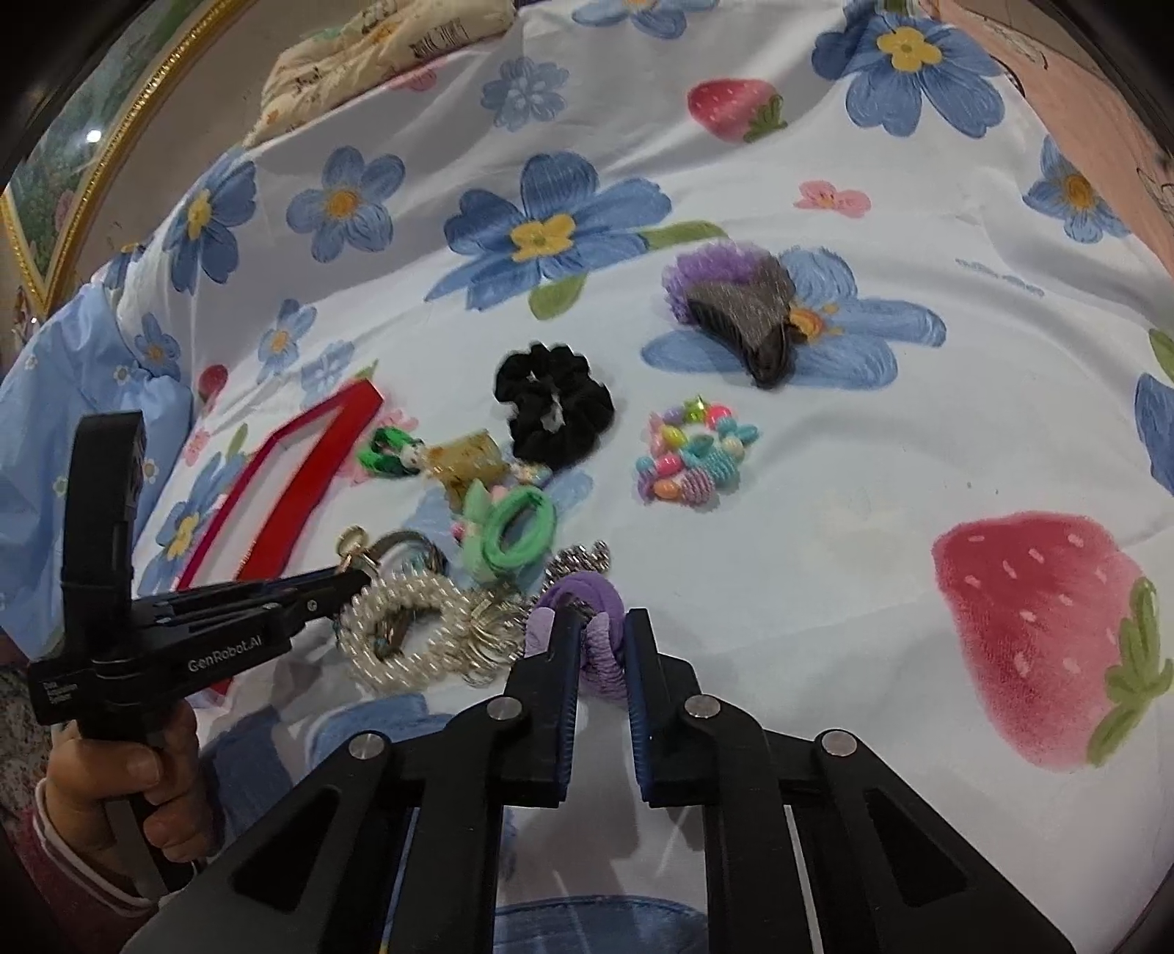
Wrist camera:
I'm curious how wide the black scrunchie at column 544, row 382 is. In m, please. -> 0.052
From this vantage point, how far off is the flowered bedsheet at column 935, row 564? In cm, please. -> 11.8
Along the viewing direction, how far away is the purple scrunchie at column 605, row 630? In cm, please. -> 12.0
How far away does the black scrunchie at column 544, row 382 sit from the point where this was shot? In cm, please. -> 24.1
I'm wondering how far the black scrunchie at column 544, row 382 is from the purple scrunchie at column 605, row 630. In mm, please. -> 161
